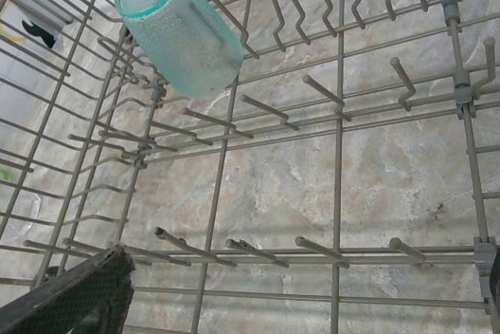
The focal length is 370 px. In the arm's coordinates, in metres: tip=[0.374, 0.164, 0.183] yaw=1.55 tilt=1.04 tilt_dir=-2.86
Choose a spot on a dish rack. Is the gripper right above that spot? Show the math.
Dish rack: pixel (465, 83)
Spot straight below the gripper: (437, 309)
Gap right in the picture: about 0.047 m
Gap up in the picture: about 0.141 m
Picture right, in the arm's axes = (cos(yaw), sin(yaw)) = (cos(1.55), sin(1.55)) = (0.021, 1.000)
Picture up, in the arm's axes = (-sin(yaw), cos(yaw)) = (-1.000, 0.021)
Move = gap right * picture right + gap up * picture up = 0.047 * (0.021, 1.000) + 0.141 * (-1.000, 0.021) = (-0.140, 0.050) m
Goal = tip + move = (0.374, 0.164) + (-0.140, 0.050) = (0.234, 0.214) m
Distance to move = sqrt((-0.140)^2 + 0.050^2) = 0.149 m
Lined up (within 0.02 m)? 0.149 >= 0.02, so no
